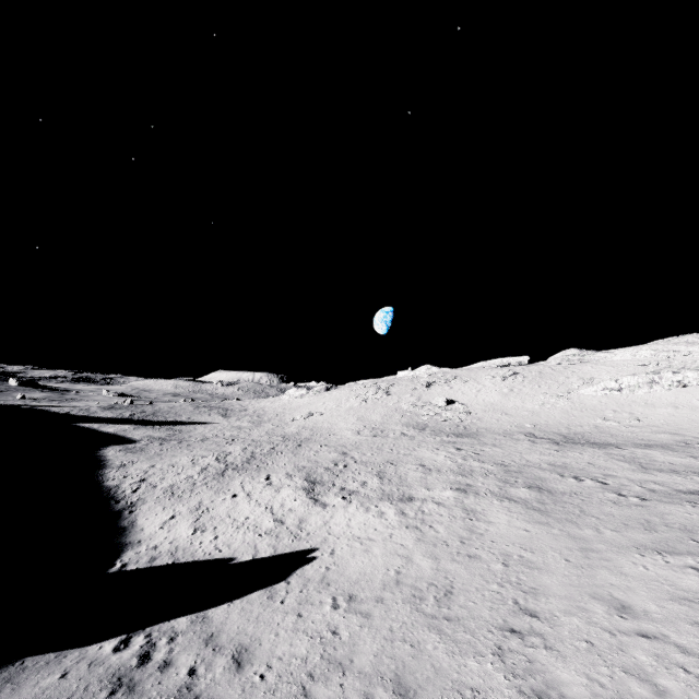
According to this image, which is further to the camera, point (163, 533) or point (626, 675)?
point (163, 533)

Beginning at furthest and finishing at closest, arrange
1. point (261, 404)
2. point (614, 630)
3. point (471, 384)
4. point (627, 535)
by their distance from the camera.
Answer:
point (261, 404), point (471, 384), point (627, 535), point (614, 630)

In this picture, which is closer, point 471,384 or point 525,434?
point 525,434

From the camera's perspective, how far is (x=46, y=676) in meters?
8.54

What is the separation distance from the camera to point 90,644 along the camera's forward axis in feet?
32.5

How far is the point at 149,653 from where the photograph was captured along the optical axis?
9.29m

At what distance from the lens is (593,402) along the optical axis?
42438mm

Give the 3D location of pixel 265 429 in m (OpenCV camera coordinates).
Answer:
(-12.14, 11.66, 50.78)

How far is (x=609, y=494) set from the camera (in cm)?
1700

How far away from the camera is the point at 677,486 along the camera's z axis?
17.4 meters

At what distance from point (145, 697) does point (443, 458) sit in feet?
76.8

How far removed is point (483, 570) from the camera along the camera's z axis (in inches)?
463

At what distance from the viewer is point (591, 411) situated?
132 feet

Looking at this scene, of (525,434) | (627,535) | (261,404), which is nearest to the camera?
(627,535)

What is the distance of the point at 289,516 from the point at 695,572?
16.8 metres

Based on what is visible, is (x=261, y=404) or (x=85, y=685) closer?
(x=85, y=685)

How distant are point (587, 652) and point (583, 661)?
32 centimetres

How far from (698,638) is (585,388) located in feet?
148

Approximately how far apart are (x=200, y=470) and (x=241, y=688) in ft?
79.1

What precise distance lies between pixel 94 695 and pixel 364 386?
62.4 meters

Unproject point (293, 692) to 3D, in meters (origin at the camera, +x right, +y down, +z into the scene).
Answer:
(-1.18, 7.20, 7.32)

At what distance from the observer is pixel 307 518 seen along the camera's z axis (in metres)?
19.3

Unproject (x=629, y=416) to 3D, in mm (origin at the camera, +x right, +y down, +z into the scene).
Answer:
(29733, 7129, 37094)
